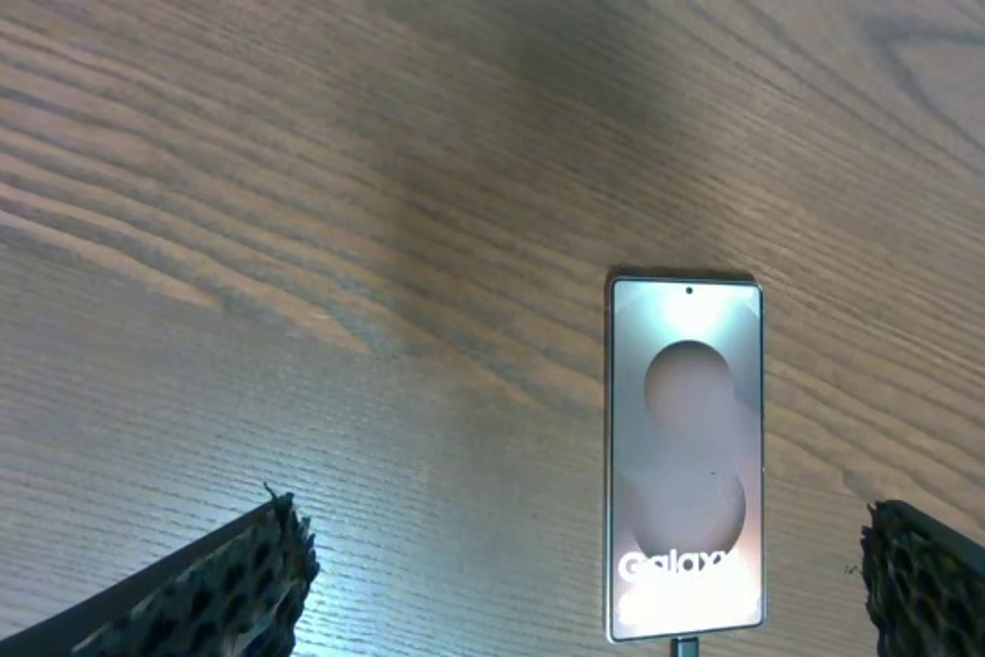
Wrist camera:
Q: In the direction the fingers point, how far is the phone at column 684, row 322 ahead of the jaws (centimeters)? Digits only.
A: 17.6
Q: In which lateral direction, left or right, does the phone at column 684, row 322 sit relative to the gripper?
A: right
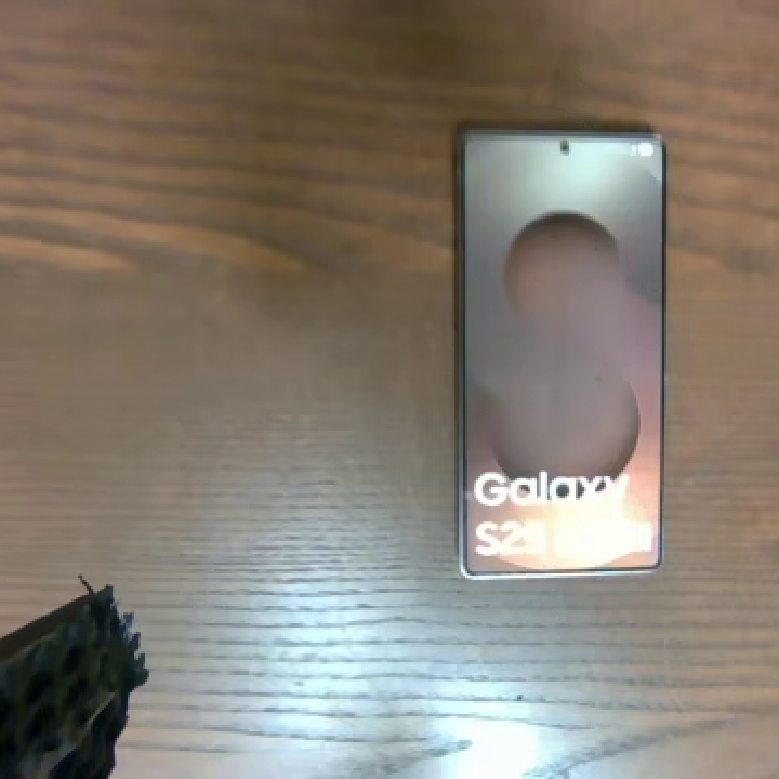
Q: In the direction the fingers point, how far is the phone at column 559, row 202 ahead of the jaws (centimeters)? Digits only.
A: 19.1
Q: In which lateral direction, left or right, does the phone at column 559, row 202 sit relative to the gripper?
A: right
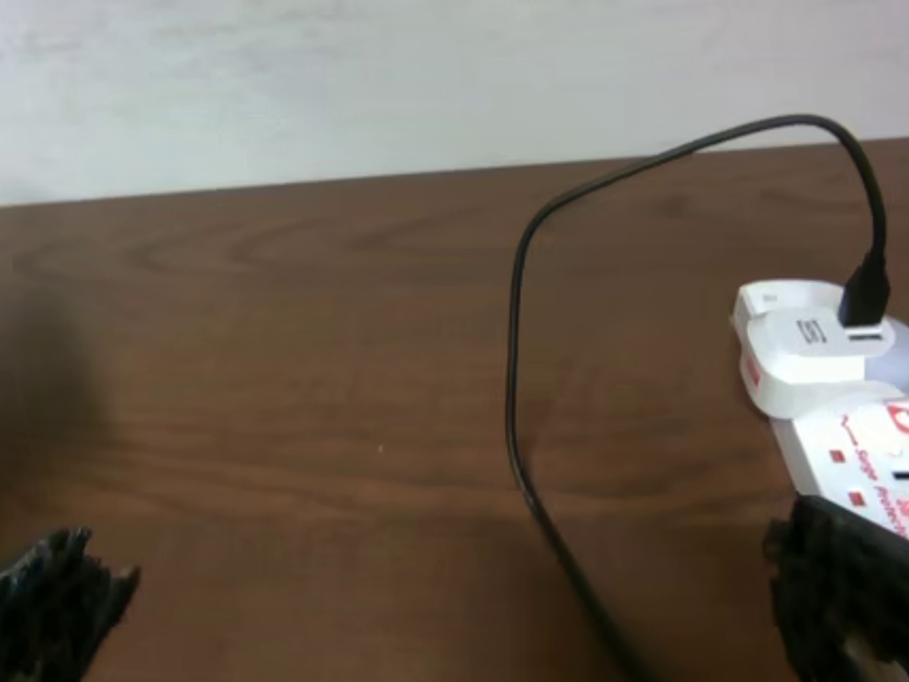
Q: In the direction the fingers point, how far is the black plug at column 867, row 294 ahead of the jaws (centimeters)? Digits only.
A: 20.5
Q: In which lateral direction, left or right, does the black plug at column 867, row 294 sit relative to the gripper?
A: right
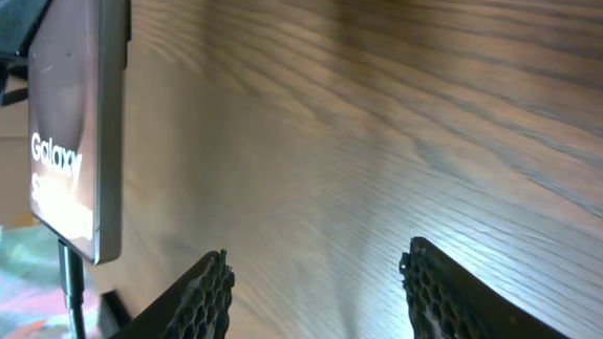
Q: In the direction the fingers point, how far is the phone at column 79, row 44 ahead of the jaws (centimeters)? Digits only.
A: 4.4
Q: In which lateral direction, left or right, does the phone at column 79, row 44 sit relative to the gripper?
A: left
